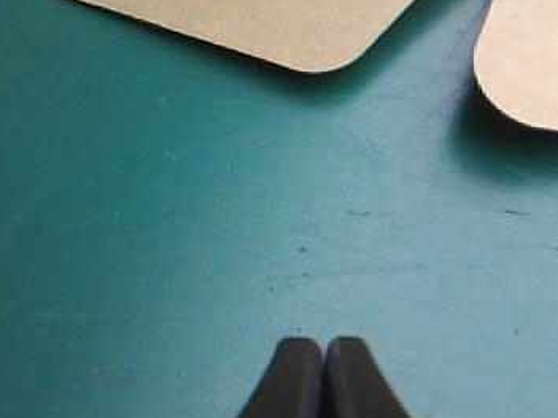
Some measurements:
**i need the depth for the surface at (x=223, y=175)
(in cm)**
24.6 centimeters.

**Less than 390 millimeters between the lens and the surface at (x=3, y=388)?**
Yes.

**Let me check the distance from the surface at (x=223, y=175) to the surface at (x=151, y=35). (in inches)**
It's about 2.3 inches.

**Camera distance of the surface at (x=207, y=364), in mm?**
I'd say 223 millimeters.

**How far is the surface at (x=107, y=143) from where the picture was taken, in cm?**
Approximately 25.3 centimeters.

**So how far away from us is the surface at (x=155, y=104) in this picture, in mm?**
Depth: 258 millimeters.

